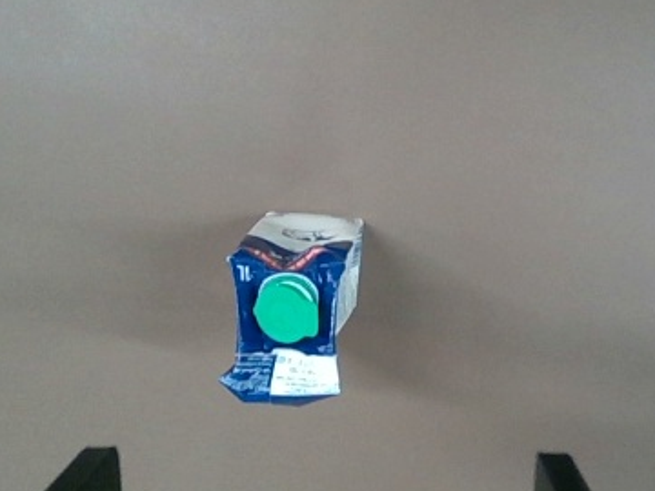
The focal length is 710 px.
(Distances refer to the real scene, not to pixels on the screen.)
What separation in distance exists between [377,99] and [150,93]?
0.569 ft

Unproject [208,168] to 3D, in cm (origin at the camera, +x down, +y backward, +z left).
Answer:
(-6.0, -54.7, 9.1)

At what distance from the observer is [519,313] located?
543mm

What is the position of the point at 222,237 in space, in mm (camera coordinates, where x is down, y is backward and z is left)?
(-7, -555, 80)

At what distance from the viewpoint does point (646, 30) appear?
0.502 metres

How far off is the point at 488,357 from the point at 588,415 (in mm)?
93

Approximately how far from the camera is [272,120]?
1.764 feet

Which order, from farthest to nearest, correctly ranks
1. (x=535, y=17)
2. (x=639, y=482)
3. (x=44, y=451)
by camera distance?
(x=44, y=451) > (x=639, y=482) > (x=535, y=17)

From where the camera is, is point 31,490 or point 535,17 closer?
point 535,17

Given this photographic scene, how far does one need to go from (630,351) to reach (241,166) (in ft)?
1.103

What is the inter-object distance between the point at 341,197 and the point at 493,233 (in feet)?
0.396

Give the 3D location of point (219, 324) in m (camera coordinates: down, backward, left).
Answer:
(0.062, -0.565, 0.084)

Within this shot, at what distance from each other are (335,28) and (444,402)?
0.303m

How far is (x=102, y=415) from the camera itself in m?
0.586

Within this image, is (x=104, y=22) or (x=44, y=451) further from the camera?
(x=44, y=451)

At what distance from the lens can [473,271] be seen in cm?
54.1

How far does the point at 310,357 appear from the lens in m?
0.352

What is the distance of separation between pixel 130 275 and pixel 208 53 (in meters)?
0.183

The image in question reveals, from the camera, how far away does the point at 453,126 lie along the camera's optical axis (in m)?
0.526

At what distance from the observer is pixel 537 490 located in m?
0.145

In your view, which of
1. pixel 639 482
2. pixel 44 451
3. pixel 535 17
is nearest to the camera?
pixel 535 17

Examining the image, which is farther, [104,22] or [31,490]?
[31,490]

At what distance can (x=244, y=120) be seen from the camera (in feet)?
1.770
